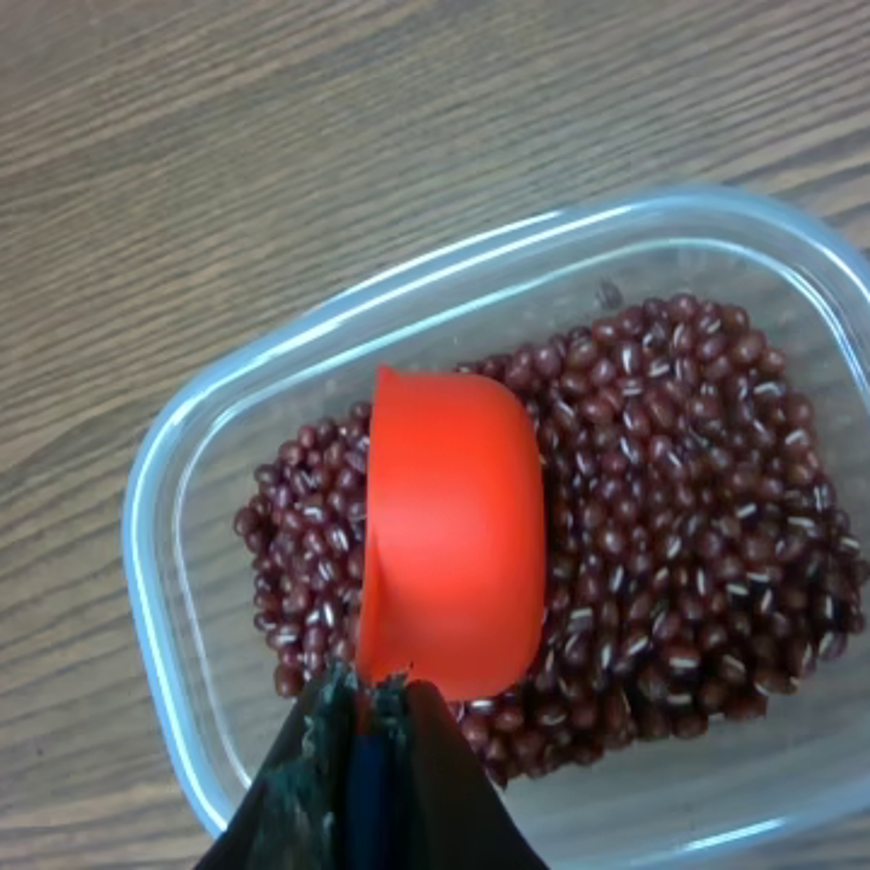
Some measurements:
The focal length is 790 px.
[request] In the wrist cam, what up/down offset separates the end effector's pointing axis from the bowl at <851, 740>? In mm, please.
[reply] Target offset 31 mm down.
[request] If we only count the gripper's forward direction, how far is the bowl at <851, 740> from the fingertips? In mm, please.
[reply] Around 27 mm forward.
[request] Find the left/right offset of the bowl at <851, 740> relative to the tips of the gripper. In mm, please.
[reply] It comes to 78 mm to the right.
